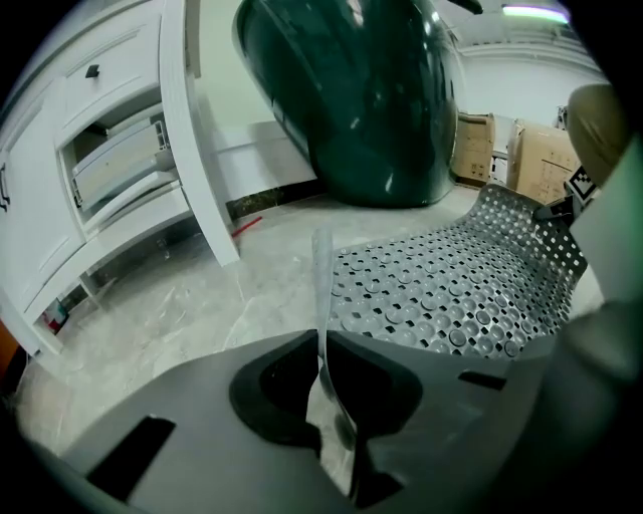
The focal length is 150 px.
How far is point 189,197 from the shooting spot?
236 millimetres

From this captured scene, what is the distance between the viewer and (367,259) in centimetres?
27.5

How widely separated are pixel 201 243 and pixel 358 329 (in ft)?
2.079

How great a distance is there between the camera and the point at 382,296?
0.201 m

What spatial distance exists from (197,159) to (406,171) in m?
0.533

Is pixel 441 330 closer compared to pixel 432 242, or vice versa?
pixel 441 330

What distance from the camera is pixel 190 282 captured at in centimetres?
30.0

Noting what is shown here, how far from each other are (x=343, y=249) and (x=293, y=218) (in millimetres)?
308

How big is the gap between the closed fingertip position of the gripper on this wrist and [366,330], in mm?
79

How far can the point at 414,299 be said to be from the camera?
18.6cm

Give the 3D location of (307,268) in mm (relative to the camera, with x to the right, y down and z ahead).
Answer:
(-25, 22, 282)

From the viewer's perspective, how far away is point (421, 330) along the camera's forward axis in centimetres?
14.9

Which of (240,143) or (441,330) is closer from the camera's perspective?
(441,330)

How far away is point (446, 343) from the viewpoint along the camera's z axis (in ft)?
0.422

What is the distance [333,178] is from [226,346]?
1.804ft

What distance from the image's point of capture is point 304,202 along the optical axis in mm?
739

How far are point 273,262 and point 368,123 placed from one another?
42.4cm

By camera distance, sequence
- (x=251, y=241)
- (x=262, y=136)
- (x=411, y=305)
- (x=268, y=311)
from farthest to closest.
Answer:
(x=262, y=136), (x=251, y=241), (x=268, y=311), (x=411, y=305)

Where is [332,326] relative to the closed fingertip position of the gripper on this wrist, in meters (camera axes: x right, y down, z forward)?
(0.005, 0.033, 0.067)

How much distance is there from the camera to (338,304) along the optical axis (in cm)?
20.4

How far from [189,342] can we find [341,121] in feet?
1.888

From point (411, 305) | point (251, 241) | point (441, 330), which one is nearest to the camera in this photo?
point (441, 330)

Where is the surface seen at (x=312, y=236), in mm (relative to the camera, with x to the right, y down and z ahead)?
(-22, -52, 385)

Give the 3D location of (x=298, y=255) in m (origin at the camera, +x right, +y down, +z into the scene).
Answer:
(-0.049, -0.003, 0.326)

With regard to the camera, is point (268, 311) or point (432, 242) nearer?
point (268, 311)

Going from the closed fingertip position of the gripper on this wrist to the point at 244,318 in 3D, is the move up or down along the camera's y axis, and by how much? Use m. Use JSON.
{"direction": "down", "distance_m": 0.038}

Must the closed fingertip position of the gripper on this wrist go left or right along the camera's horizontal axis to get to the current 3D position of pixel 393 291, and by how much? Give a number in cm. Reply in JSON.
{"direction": "right", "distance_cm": 9.5}
